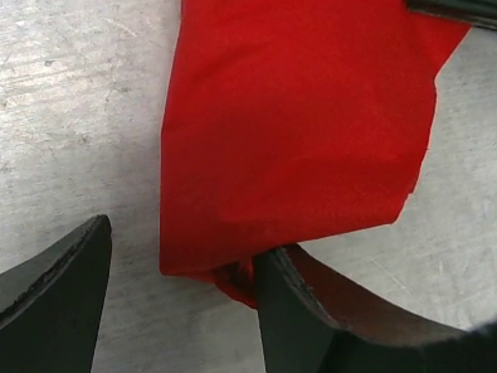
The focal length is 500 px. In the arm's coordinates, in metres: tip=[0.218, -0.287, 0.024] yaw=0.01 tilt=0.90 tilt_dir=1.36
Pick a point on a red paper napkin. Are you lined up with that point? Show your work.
Red paper napkin: at (302, 100)
Spot straight below the gripper: (180, 226)
Gap right in the picture ≈ 0.031 m
Gap up in the picture ≈ 0.038 m
Picture right, in the arm's axes = (cos(yaw), sin(yaw)) = (cos(0.01), sin(0.01)) = (1.000, 0.010)
Picture up, in the arm's axes = (-sin(yaw), cos(yaw)) = (-0.010, 1.000)
Move = gap right × picture right + gap up × picture up = 0.031 × (1.000, 0.010) + 0.038 × (-0.010, 1.000) = (0.031, 0.038) m
Target = tip + move = (0.218, -0.287) + (0.031, 0.038) = (0.249, -0.249) m
Distance to move = √(0.031² + 0.038²) = 0.049 m
Lined up (within 0.02 m)? 0.049 ≥ 0.02, so no
